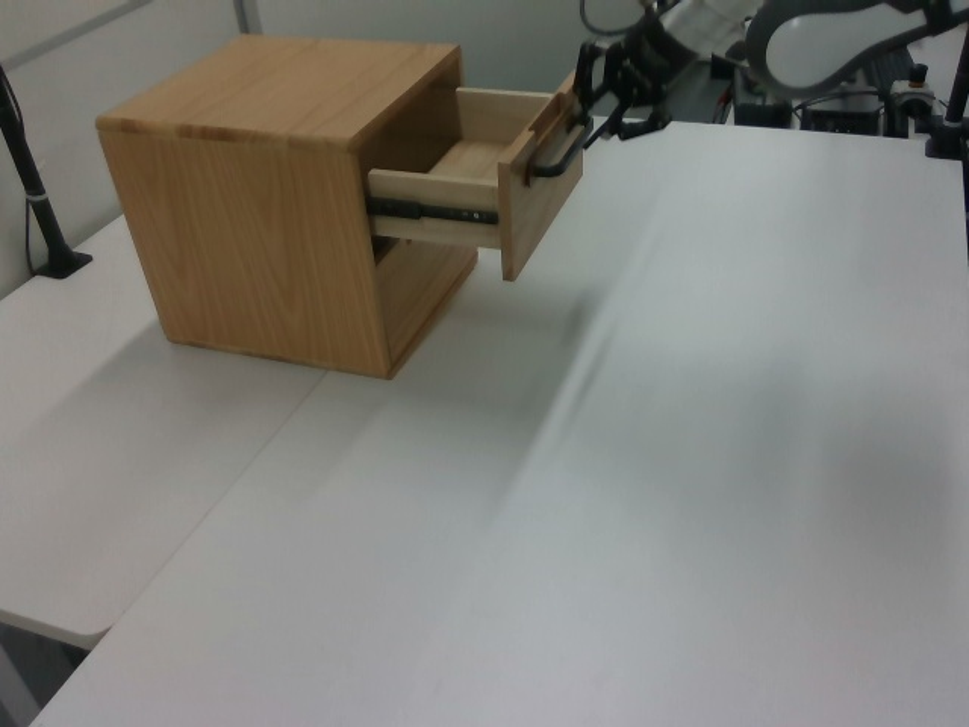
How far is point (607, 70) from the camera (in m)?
1.035
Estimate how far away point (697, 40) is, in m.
0.947
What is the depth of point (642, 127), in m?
1.050
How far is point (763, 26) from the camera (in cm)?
84.6
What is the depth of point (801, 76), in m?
0.844
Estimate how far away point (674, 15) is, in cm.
93.9
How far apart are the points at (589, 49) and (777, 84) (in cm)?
24.7
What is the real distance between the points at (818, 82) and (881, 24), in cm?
6.9
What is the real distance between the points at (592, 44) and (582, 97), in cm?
6.1
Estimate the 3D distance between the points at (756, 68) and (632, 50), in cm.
16.2
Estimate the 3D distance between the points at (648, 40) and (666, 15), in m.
0.034
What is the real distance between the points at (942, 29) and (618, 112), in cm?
34.8
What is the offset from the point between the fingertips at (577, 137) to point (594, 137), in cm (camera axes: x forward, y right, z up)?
-2.3, 1.7, -0.6
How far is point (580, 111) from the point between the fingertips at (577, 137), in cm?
3.6
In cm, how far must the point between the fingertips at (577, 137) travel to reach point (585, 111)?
3.9
